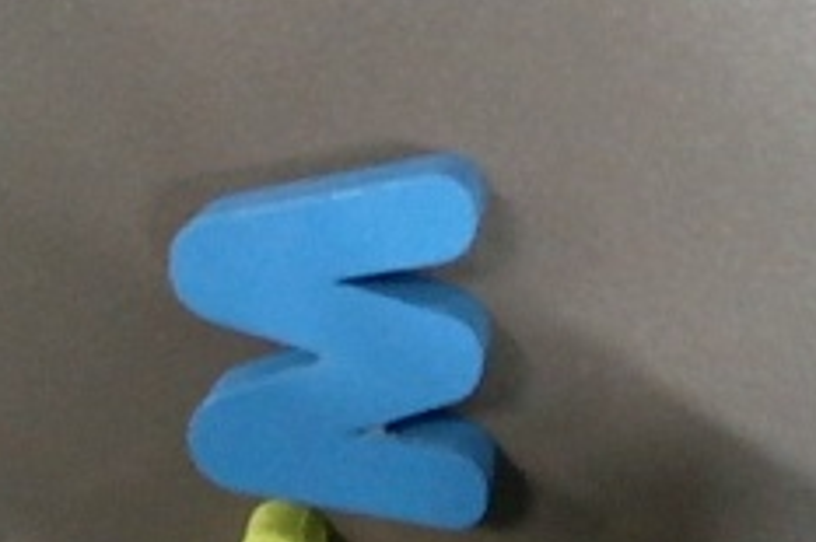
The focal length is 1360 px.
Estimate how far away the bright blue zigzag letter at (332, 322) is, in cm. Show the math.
Physical span ≈ 3.5 cm
Edges: (326, 176), (340, 508)
Span in pixels = √((340 - 326)² + (508 - 176)²) = 332 px
Depth = focal length × physical span / span in pixels = 1360 × 3.5 / 332 = 14.3 cm
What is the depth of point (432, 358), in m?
0.137
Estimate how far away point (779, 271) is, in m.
0.136
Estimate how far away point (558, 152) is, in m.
0.136
